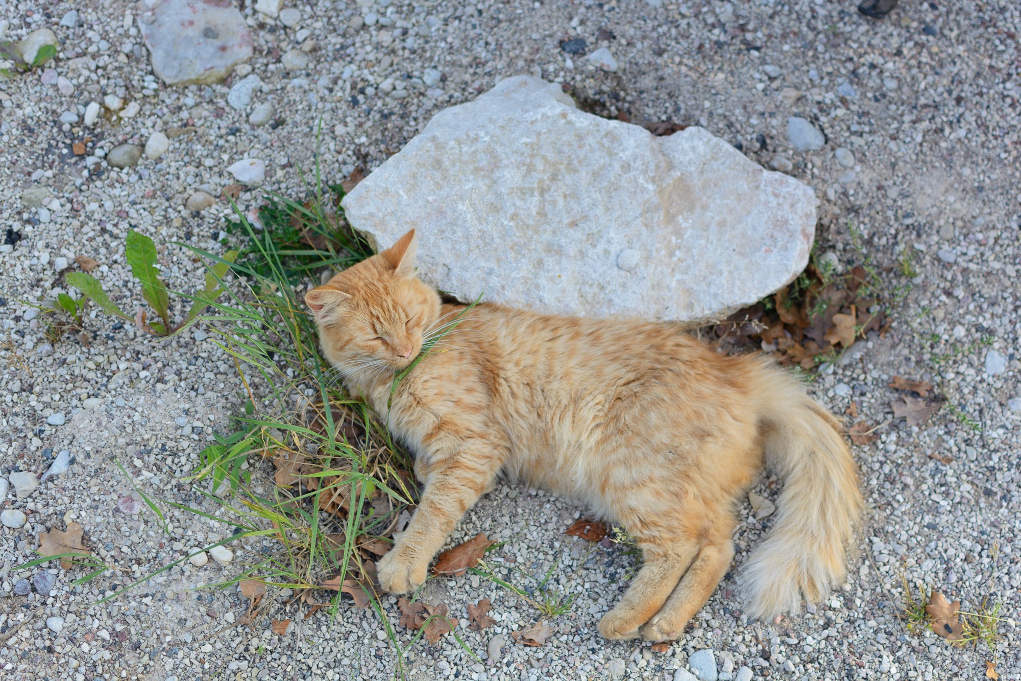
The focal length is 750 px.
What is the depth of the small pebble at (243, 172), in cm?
419.1
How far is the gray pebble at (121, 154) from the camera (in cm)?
416.4
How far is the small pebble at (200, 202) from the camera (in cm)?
408.6
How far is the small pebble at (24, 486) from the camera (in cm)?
329.9
